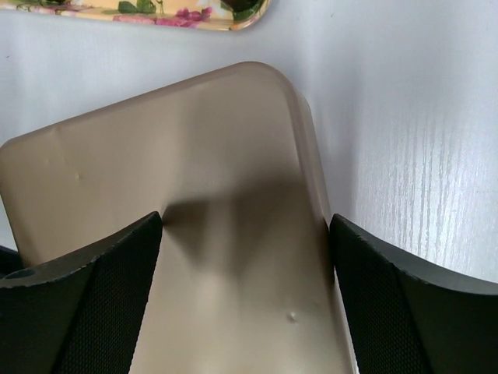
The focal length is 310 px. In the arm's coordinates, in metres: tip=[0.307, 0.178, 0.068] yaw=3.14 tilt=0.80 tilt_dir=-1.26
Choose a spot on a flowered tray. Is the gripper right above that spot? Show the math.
Flowered tray: pixel (212, 15)
Where the gripper would land: (244, 223)
Error right in the image ≈ -0.037 m
Error up in the image ≈ 0.119 m
Image right, in the arm's axes = (cos(yaw), sin(yaw)) = (cos(3.14), sin(3.14)) = (-1.000, 0.002)
Image up, in the arm's axes = (-sin(yaw), cos(yaw)) = (-0.002, -1.000)
Move = error right × image right + error up × image up = -0.037 × (-1.000, 0.002) + 0.119 × (-0.002, -1.000) = (0.037, -0.119) m
New position = tip + move = (0.307, 0.178) + (0.037, -0.119) = (0.344, 0.059) m
Distance to move = √(0.037² + (-0.119)²) = 0.125 m
Lined up (within 0.02 m)? 0.125 ≥ 0.02, so no
